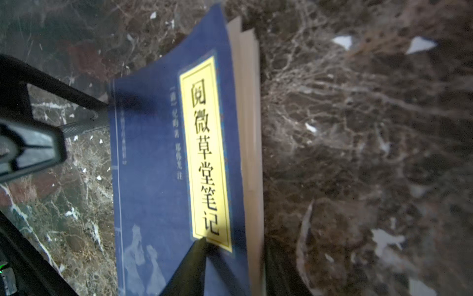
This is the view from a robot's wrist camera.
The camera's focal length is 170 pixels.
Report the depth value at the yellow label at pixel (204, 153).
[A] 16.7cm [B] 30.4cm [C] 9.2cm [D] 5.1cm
[C] 9.2cm
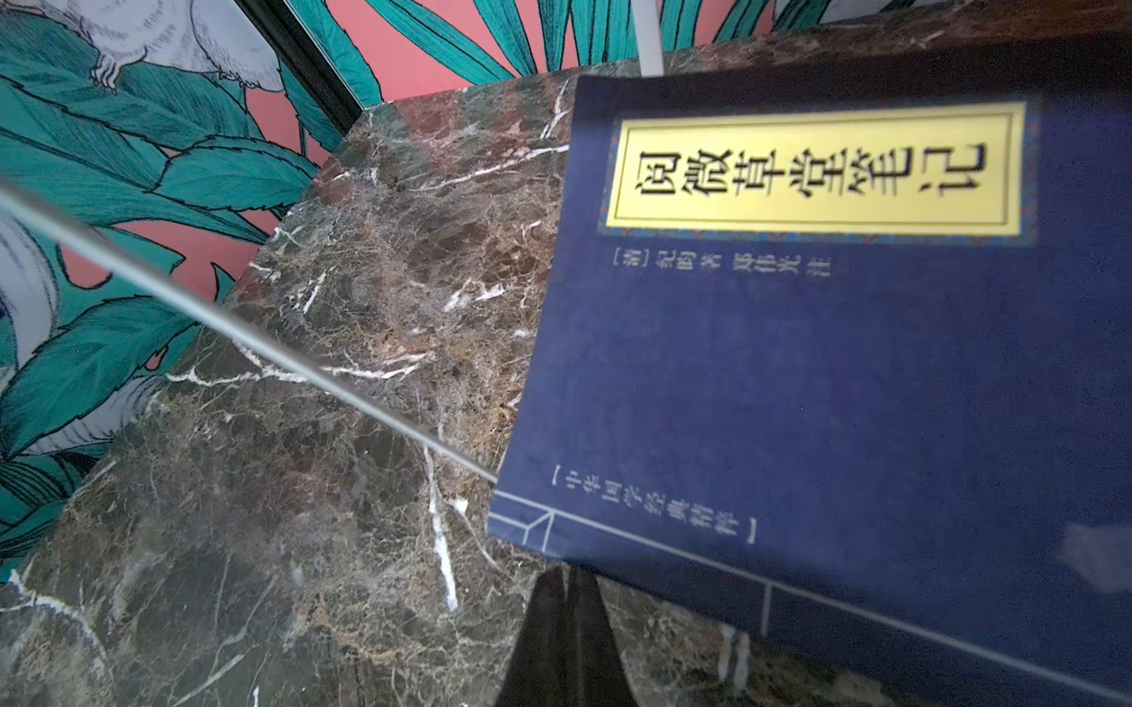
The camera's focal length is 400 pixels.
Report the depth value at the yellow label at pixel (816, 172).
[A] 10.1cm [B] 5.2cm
[A] 10.1cm
